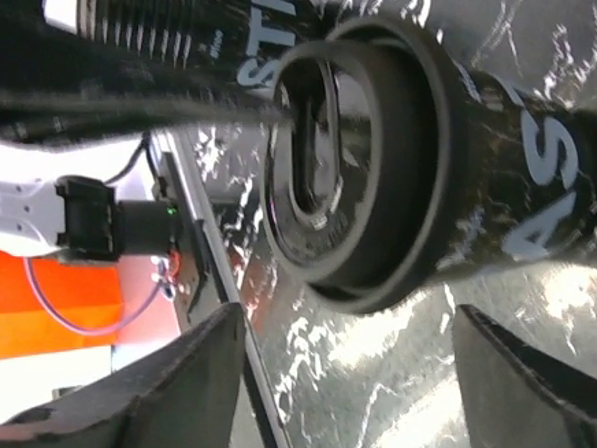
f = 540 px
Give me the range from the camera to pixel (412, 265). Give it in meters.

0.137

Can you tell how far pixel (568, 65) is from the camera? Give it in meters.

0.201

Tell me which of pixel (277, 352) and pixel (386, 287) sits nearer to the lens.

pixel (386, 287)

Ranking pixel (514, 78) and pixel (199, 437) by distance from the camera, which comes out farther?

pixel (514, 78)

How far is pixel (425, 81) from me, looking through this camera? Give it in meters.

0.143

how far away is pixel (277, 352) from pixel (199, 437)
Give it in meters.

0.330

